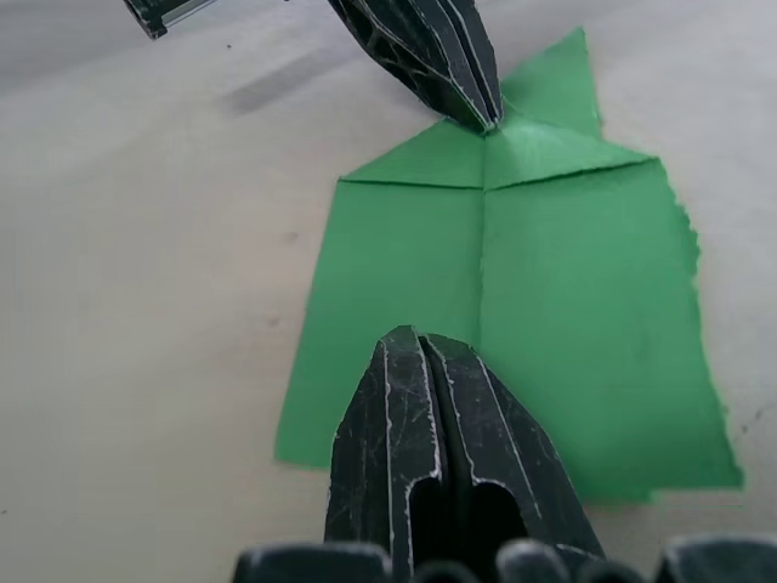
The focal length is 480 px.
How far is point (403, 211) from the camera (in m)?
0.127
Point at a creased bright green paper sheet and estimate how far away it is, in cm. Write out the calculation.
Location: (582, 317)
Opposite edges: (301, 329), (698, 250)
Size in the image = sqrt((698 - 301)^2 + (329 - 250)^2) = 405 px
Physical size: about 9.2 cm
Depth = focal length * physical size / size in the image = 480 * 9.2 / 405 = 10.9 cm
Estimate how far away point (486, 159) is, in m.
0.131
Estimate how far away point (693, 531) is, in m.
0.079
